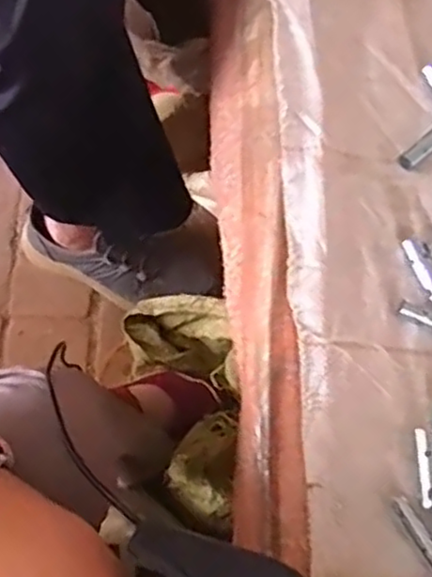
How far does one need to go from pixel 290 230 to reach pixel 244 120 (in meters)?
0.10

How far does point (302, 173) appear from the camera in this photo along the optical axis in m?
0.38

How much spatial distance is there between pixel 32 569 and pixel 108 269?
0.58m

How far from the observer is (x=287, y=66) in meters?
0.40

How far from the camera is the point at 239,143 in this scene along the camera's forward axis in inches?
17.22

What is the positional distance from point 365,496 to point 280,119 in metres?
0.22

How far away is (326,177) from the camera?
38.6 cm

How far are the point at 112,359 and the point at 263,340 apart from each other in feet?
1.70

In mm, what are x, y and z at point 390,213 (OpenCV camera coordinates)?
(99, -42, 389)

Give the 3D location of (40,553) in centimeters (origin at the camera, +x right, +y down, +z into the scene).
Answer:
(-7.2, 10.9, 25.8)

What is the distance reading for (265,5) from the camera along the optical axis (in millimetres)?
426

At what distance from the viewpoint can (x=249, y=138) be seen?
16.72 inches

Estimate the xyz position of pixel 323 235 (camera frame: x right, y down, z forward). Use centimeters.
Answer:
(5.9, -2.9, 37.2)

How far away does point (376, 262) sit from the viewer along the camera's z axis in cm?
37.6

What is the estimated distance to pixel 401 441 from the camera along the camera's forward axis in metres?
0.34

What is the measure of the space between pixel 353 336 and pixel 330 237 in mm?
57

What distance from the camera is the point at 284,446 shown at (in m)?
0.34
